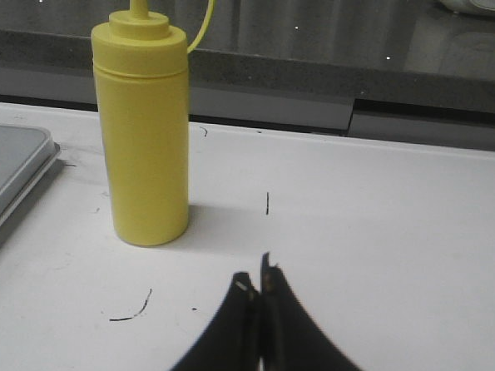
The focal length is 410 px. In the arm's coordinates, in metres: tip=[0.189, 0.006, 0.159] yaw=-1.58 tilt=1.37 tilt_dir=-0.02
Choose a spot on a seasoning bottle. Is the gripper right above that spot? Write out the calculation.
Seasoning bottle: at (146, 133)
Where the gripper would land: below the image
Error right in the image: about -0.074 m
Error up in the image: about 0.171 m
Image right, in the arm's axes = (cos(yaw), sin(yaw)) = (cos(-1.58), sin(-1.58)) = (-0.009, -1.000)
Image up, in the arm's axes = (-sin(yaw), cos(yaw)) = (1.000, -0.009)
Move = error right * image right + error up * image up = -0.074 * (-0.009, -1.000) + 0.171 * (1.000, -0.009) = (0.172, 0.072) m
New position = tip + move = (0.189, 0.006) + (0.172, 0.072) = (0.361, 0.078) m
Length of the move = sqrt(0.172^2 + 0.072^2) = 0.186 m
Lined up (within 0.02 m)? 0.186 >= 0.02, so no
